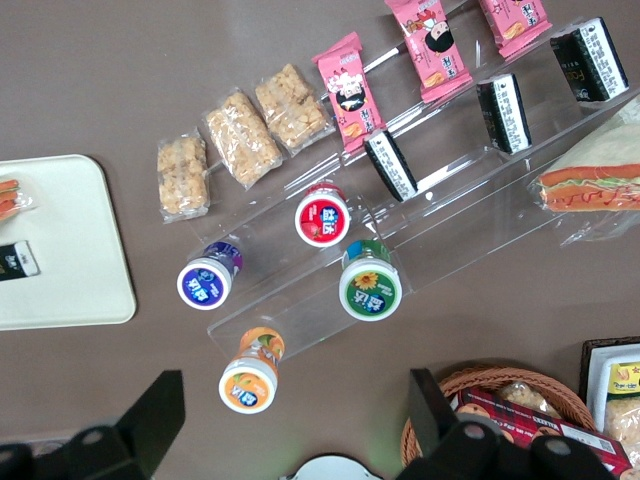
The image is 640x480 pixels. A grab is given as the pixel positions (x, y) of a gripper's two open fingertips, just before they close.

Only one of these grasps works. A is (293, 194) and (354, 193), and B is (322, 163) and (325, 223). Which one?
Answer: A

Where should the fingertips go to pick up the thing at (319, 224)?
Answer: [[288, 228], [357, 191]]

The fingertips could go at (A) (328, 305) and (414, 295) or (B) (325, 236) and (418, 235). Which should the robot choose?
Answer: A

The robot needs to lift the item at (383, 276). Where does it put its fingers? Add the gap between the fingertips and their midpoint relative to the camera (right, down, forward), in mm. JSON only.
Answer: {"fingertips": [[328, 285], [408, 274]], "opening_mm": 75, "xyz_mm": [41, 37, 364]}

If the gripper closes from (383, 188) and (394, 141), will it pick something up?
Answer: No

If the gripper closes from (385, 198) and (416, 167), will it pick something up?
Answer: Yes

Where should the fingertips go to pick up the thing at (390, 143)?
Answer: [[367, 176], [410, 153]]

